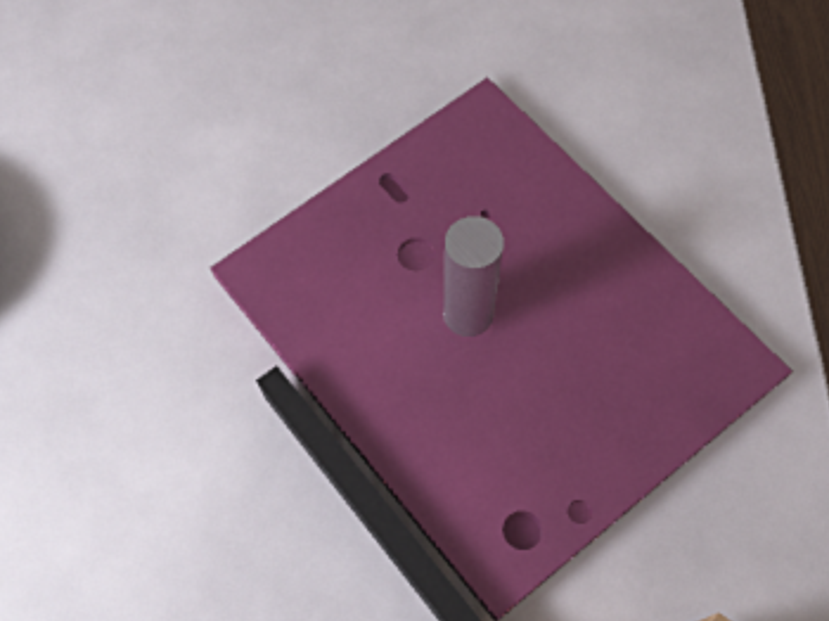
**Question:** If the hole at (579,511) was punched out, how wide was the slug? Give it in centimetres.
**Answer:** 0.9 centimetres

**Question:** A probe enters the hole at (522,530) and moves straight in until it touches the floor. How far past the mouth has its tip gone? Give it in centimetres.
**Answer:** 0.7 centimetres

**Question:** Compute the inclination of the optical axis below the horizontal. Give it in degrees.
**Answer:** 64 deg

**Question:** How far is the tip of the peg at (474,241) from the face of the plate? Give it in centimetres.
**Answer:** 6.0 centimetres

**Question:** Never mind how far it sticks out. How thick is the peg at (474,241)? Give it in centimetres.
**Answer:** 2.1 centimetres

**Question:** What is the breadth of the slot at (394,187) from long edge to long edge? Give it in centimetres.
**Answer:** 0.8 centimetres

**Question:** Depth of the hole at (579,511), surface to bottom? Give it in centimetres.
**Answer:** 0.4 centimetres

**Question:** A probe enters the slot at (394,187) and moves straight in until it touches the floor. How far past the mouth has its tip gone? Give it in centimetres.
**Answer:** 0.4 centimetres

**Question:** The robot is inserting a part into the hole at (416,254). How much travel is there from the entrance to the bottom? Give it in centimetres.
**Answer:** 0.4 centimetres

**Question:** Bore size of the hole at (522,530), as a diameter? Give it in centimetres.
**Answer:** 1.5 centimetres

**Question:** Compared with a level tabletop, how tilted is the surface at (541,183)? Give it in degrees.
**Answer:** 0 deg

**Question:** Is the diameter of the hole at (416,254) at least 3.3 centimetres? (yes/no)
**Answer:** no

